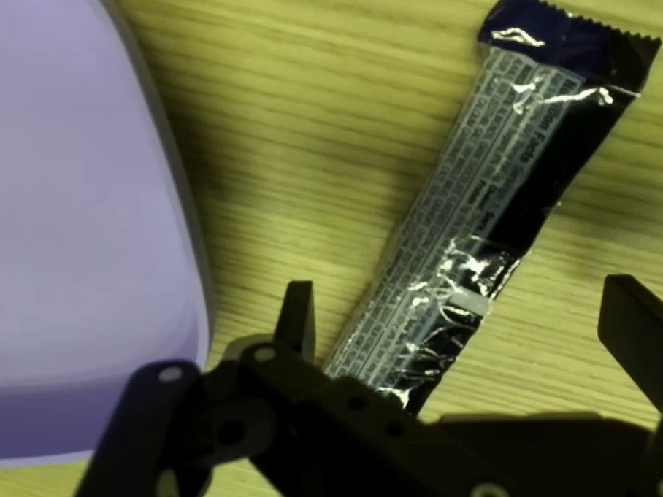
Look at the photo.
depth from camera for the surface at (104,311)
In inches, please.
8.2
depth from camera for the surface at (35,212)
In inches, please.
7.8
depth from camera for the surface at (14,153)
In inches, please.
7.5
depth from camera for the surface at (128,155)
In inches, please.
7.2
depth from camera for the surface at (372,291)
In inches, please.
6.7
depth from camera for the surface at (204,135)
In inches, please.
7.0
